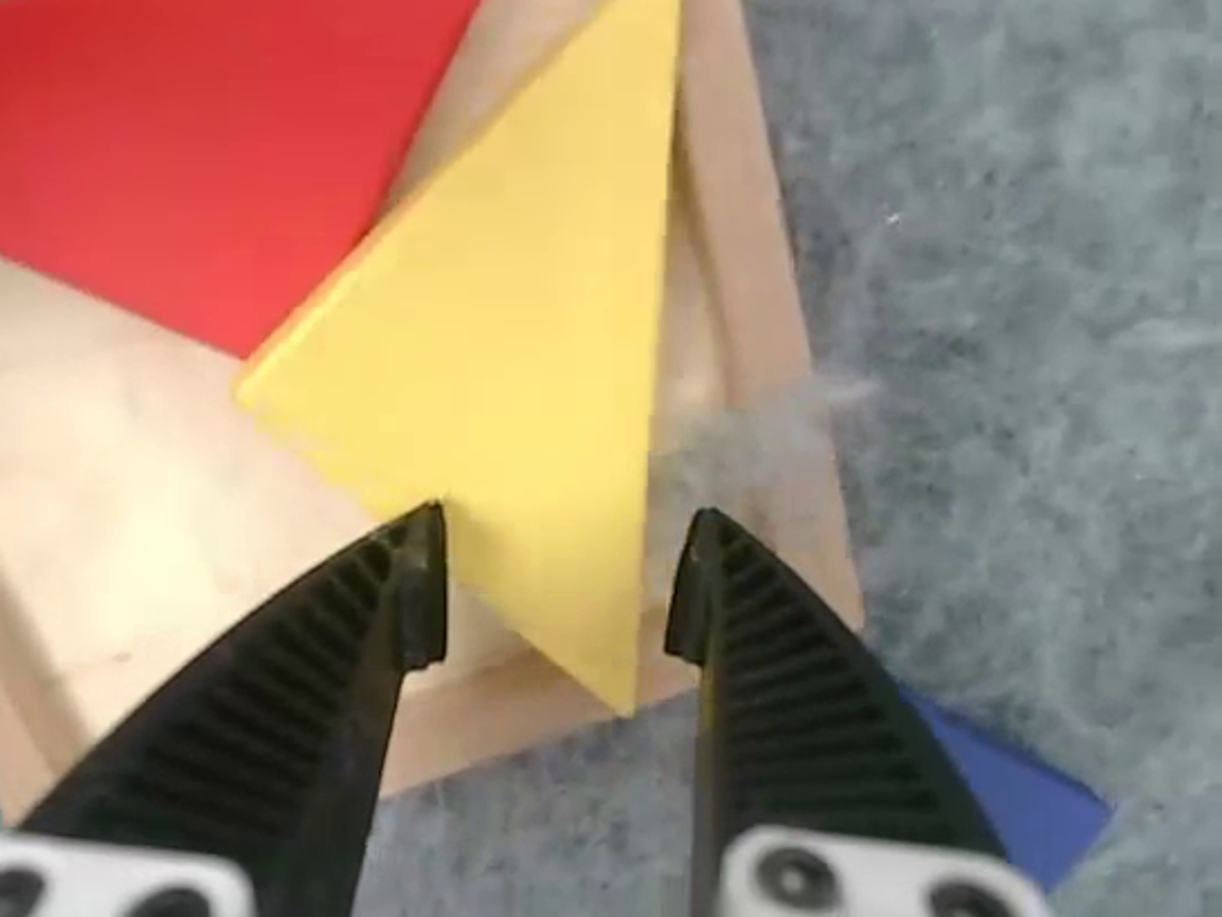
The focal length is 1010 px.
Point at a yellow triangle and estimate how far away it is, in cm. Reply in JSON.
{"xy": [467, 366], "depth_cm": 11.6}
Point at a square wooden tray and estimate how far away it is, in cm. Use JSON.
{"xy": [34, 467], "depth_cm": 12.7}
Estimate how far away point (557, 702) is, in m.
0.140
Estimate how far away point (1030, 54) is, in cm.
13.1
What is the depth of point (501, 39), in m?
0.118
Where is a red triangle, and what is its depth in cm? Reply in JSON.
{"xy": [173, 126], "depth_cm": 11.0}
